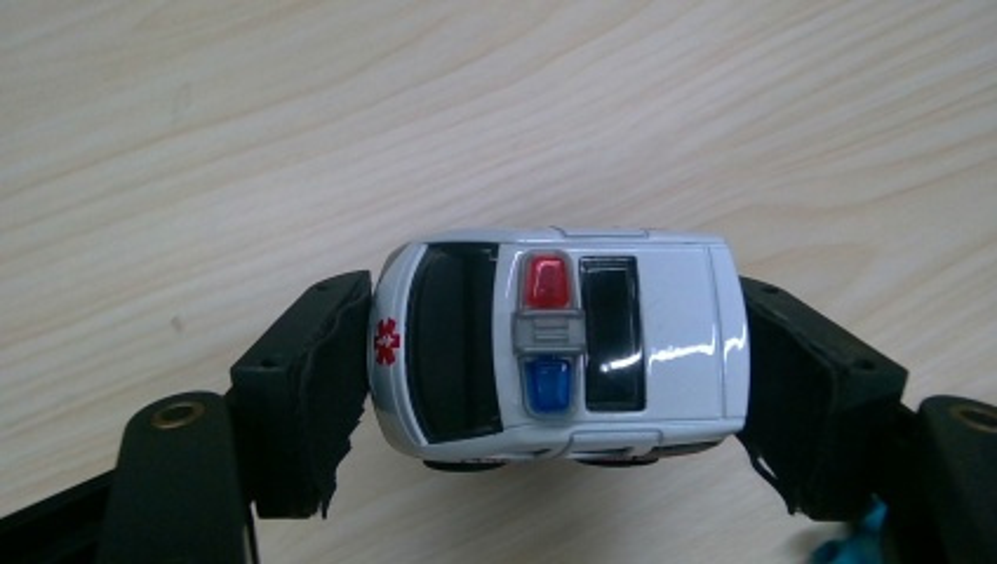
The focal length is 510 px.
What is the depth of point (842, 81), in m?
0.175
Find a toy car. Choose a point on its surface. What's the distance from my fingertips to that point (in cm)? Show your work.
Where the fingertips would meet: pixel (541, 316), depth ≈ 11.4 cm
Toy car: pixel (558, 334), depth ≈ 6.8 cm
Forward = object depth - fingertip depth = 6.8 - 11.4 = -4.6 cm
Right of the fingertips ≈ -0.2 cm
Down from the fingertips ≈ -0.1 cm
Straight-line distance = √(forward² + right² + down²) = √((-4.6)² + (-0.2)² + (-0.1)²) = 4.6 cm
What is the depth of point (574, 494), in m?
0.144
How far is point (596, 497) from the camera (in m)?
0.143
